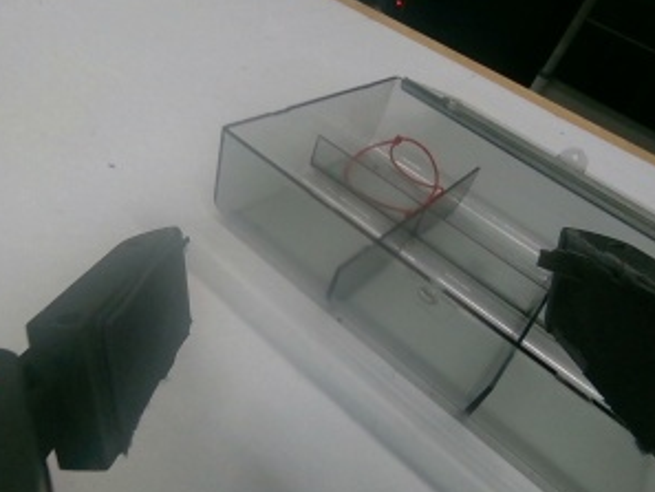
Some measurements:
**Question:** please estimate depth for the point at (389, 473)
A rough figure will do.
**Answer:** 143 mm

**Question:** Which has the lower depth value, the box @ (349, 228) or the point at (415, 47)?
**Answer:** the box @ (349, 228)

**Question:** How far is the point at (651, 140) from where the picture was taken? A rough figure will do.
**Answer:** 1470 mm

